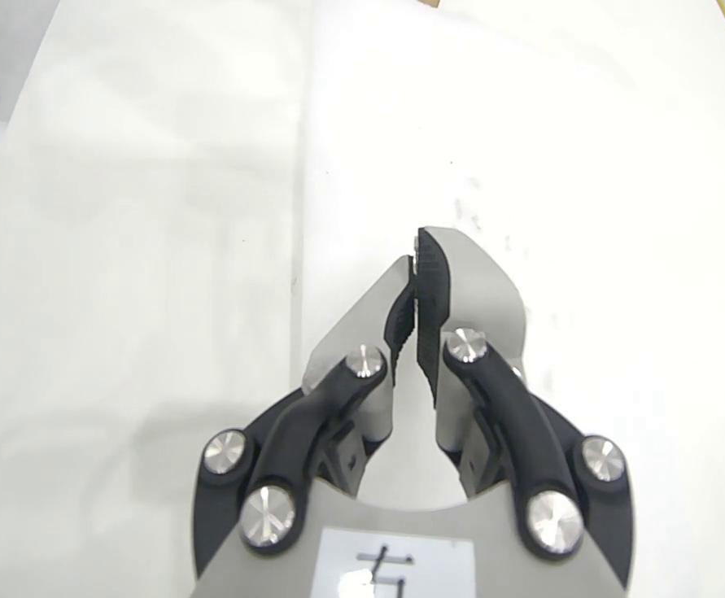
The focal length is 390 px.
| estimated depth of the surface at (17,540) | 7 inches |
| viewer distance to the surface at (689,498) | 8 inches |
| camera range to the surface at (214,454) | 3 inches |
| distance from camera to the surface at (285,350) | 8 inches |
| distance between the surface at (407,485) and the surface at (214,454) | 5 inches |
